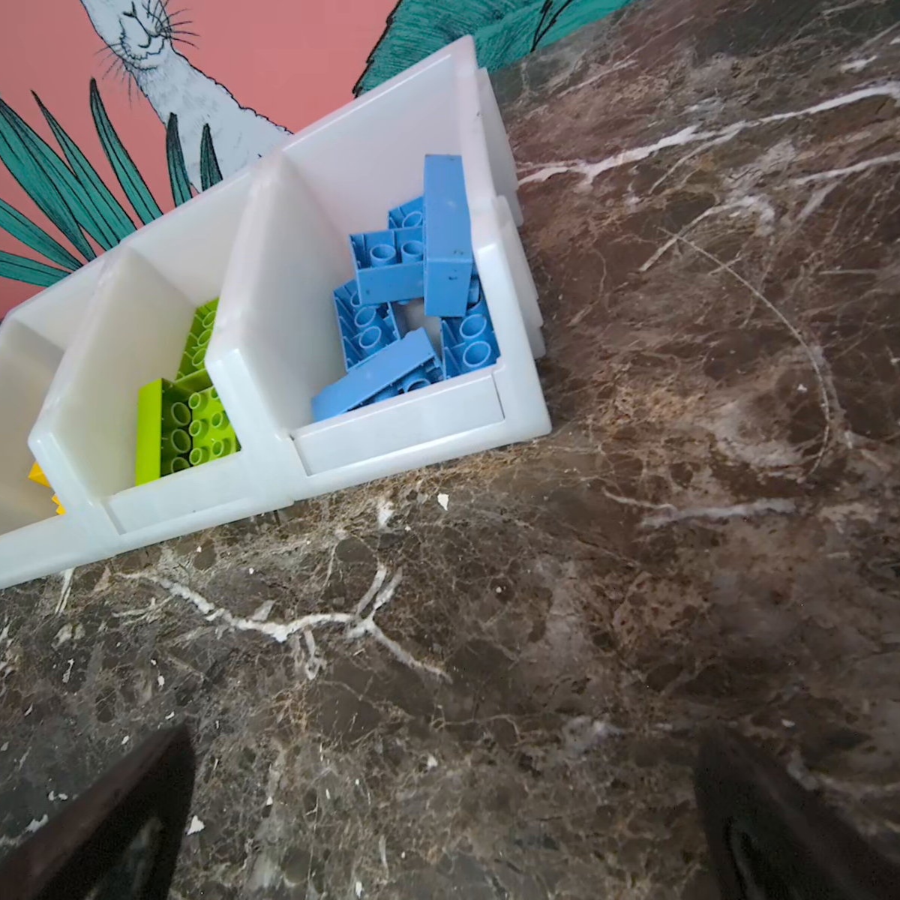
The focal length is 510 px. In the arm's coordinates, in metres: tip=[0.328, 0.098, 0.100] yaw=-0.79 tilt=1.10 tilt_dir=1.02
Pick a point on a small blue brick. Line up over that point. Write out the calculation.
Small blue brick: at (408, 354)
Spot straight below the gripper: (555, 780)
Error right in the picture ≈ -0.034 m
Error up in the picture ≈ 0.153 m
Picture right, in the arm's axes = (cos(yaw), sin(yaw)) = (cos(-0.79), sin(-0.79)) = (0.704, -0.710)
Picture up, in the arm's axes = (-sin(yaw), cos(yaw)) = (0.710, 0.704)
Move = error right × picture right + error up × picture up = -0.034 × (0.704, -0.710) + 0.153 × (0.710, 0.704) = (0.085, 0.132) m
New position = tip + move = (0.328, 0.098) + (0.085, 0.132) = (0.413, 0.230) m
Distance to move = √(0.085² + 0.132²) = 0.157 m
Already lined up (within 0.02 m)? 0.157 ≥ 0.02, so no
